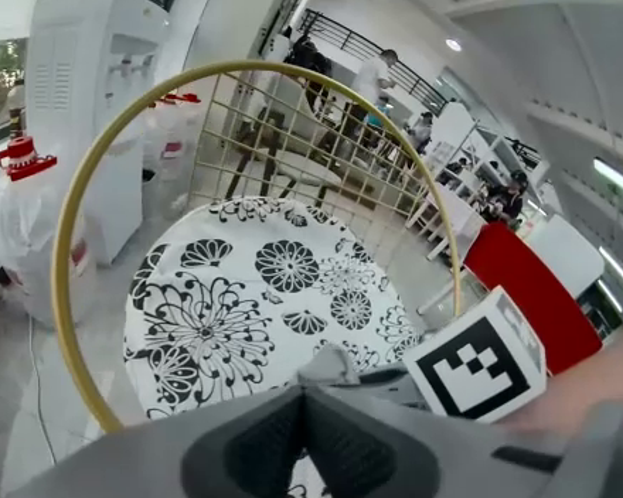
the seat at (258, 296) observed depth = 10.3 in
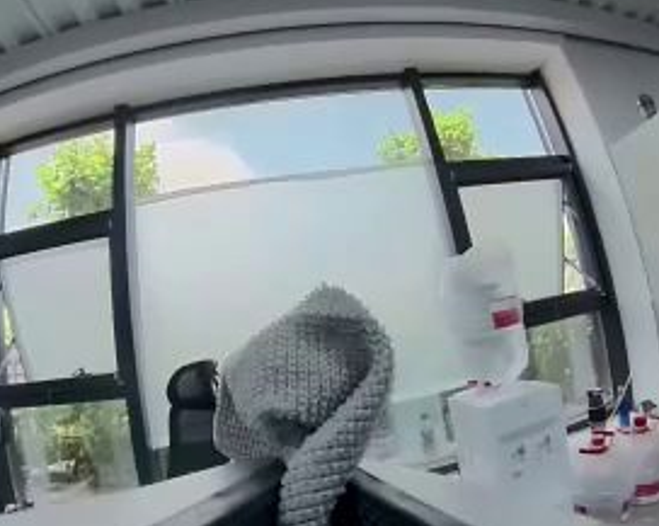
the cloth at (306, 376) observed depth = 3.8 in
